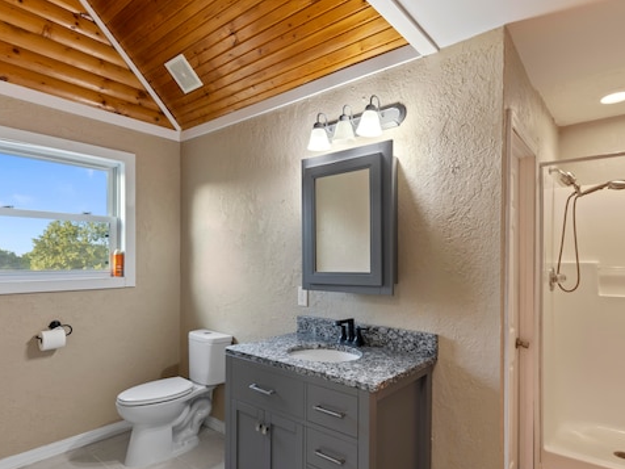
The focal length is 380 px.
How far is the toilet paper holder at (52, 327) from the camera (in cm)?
254.6
